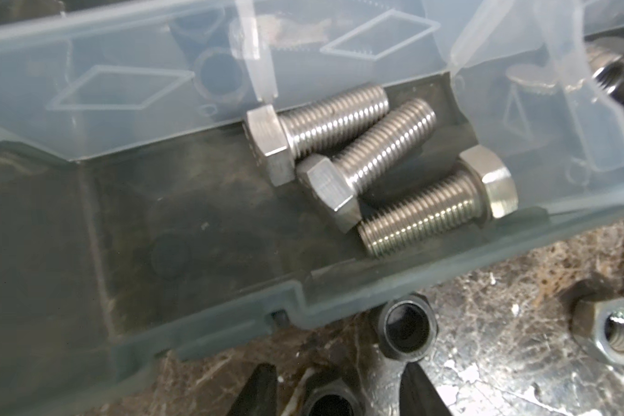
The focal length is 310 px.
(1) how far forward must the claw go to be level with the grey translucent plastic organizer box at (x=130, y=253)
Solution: 30 mm
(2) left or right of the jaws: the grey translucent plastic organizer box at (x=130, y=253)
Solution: left
